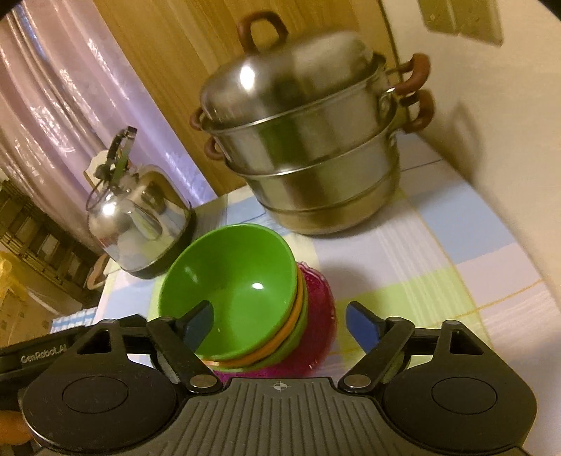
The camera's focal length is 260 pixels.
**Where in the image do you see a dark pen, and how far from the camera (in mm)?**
Can't see any dark pen.

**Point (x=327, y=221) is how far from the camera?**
375 mm.

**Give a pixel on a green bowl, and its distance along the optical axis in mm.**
(x=238, y=281), 320 mm

